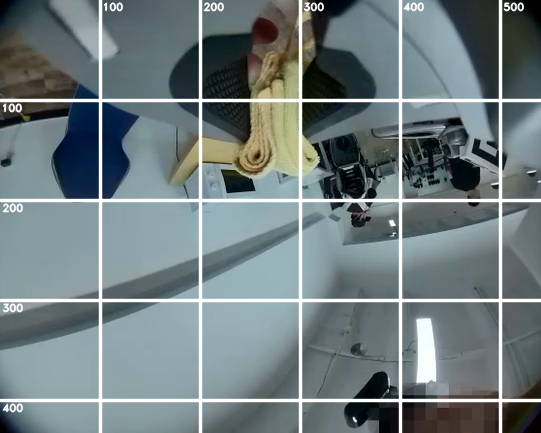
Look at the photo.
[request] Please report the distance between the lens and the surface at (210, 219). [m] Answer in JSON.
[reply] {"value_m": 1.3}
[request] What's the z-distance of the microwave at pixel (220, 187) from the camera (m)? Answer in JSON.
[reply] {"value_m": 0.9}
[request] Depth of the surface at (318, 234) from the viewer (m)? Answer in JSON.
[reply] {"value_m": 2.5}
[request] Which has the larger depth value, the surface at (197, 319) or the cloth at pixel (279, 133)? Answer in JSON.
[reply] {"value": "surface at (197, 319)"}
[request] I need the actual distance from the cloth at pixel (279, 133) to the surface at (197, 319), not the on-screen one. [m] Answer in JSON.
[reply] {"value_m": 1.2}
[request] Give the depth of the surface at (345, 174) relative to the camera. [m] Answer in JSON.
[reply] {"value_m": 1.6}
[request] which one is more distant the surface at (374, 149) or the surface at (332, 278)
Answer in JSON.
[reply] {"value": "surface at (374, 149)"}
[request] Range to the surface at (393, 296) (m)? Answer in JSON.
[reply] {"value_m": 2.3}
